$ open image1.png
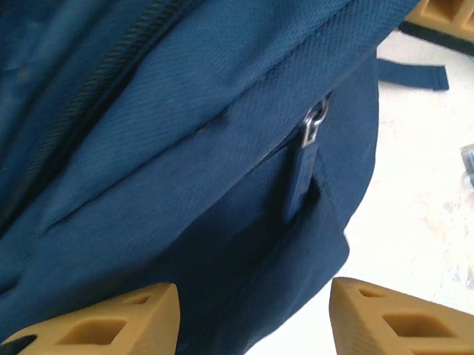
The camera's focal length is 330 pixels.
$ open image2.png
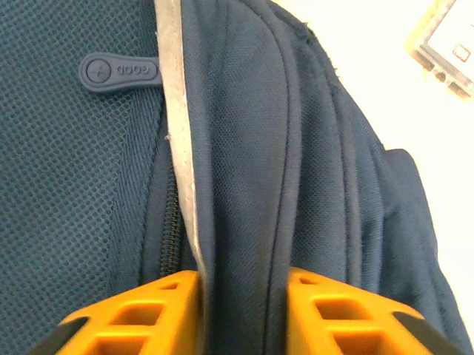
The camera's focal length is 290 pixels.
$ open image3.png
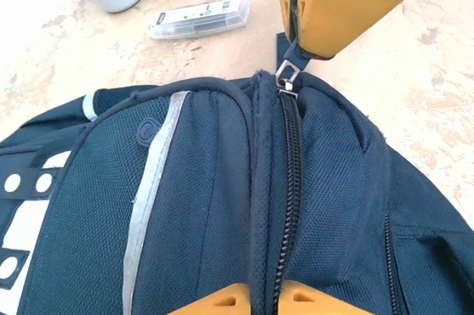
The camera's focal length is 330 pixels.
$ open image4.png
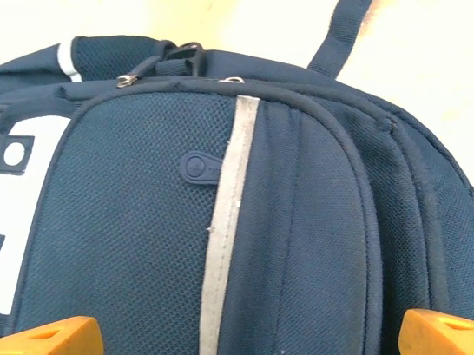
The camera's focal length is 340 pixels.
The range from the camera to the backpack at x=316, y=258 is 10.9 cm.
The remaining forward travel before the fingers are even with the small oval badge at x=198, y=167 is 4.4 cm.
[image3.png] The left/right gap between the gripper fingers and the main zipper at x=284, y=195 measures 0.5 cm right.
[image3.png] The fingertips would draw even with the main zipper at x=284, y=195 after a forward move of 1.8 cm.
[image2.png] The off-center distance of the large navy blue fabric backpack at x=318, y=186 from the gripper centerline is 2.5 cm right.
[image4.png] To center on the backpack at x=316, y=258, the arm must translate right.
